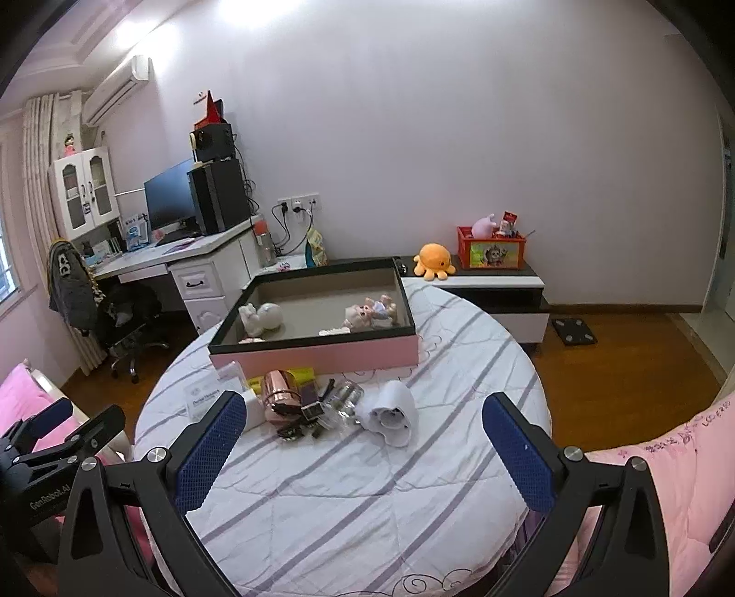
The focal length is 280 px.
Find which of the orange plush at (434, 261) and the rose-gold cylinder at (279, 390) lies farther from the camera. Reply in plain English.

It's the orange plush.

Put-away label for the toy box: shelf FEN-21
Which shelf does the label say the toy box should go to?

The label says the toy box should go to shelf FEN-21.

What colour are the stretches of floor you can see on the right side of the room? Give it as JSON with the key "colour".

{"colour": "brown"}

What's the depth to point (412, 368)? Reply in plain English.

That's 34.9 centimeters.

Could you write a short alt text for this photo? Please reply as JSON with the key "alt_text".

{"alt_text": "A round table with a striped white cloth in a room, holding a large open box of toys and a cluster of small items, with a desk and computer in the background."}

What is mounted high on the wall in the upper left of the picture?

It is a white air conditioner.

